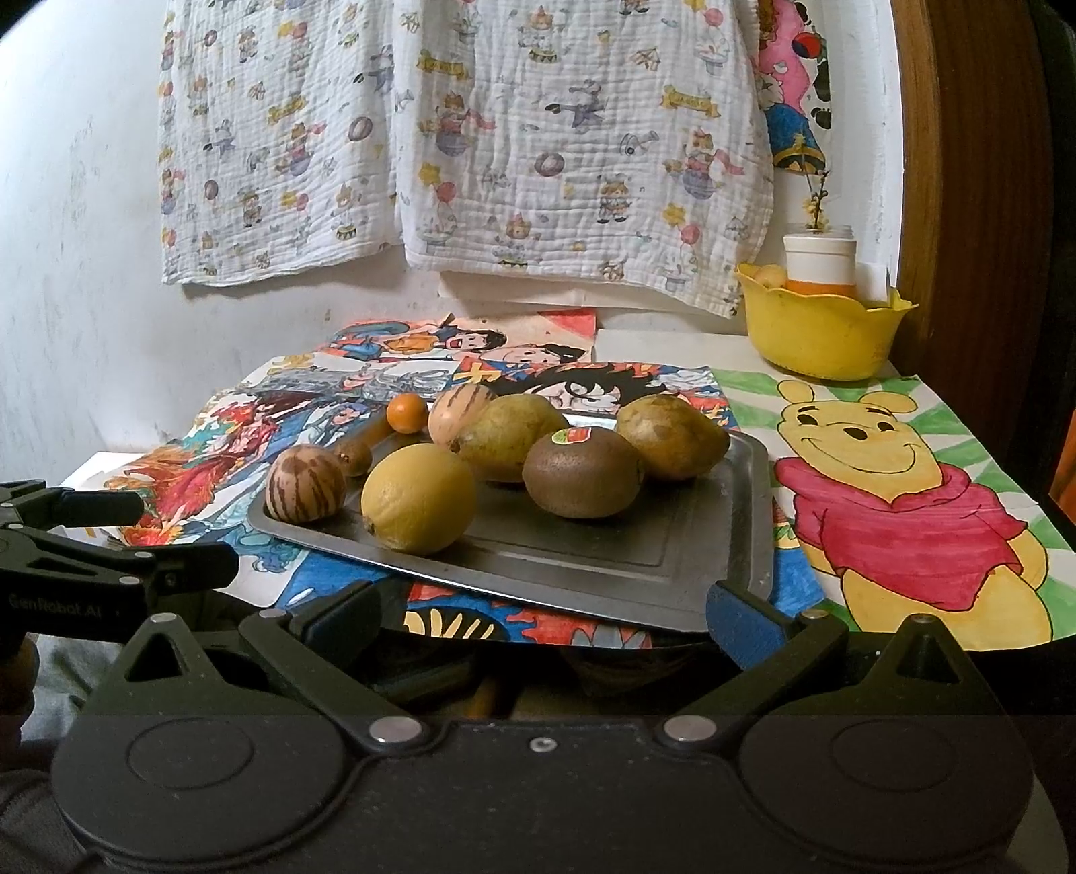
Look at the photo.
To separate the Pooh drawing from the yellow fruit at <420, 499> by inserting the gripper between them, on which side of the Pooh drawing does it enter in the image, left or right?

Left.

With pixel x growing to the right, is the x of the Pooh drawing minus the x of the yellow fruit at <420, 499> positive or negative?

Positive.

